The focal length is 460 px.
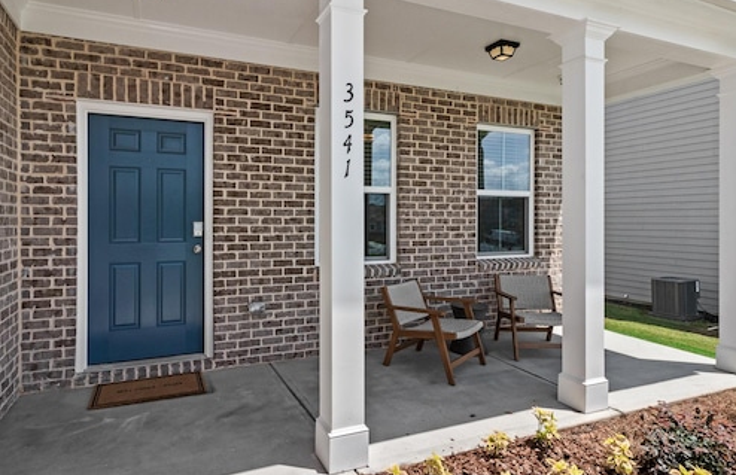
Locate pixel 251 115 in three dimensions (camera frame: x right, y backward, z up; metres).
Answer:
(-1.05, -4.04, 1.10)

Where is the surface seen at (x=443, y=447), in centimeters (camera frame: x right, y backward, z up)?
(44, -283, -124)

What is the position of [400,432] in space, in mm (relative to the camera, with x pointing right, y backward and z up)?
(195, -2984, -1220)

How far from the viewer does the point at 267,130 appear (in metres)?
4.13

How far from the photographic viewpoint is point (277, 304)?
4.27 meters

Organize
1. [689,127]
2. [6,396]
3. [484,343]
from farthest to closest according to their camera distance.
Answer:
[689,127] > [484,343] > [6,396]

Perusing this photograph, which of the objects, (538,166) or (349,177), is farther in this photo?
(538,166)

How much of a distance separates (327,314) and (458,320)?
2.01 metres

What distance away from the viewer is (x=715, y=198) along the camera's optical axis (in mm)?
6893

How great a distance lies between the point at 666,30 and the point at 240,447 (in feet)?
13.9

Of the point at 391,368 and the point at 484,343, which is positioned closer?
the point at 391,368

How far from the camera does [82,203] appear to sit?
11.5 ft

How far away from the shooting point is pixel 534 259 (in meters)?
5.70

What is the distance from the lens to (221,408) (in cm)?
326

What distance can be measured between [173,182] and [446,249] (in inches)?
113

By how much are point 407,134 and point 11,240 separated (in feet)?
11.7

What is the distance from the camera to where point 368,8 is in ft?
11.0

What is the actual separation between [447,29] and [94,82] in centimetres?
285

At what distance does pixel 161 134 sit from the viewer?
378 cm

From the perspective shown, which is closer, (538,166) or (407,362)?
(407,362)

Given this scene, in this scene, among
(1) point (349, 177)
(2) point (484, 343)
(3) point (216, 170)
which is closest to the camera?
(1) point (349, 177)

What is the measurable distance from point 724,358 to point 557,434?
2.47 metres

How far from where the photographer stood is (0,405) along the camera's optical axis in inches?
118
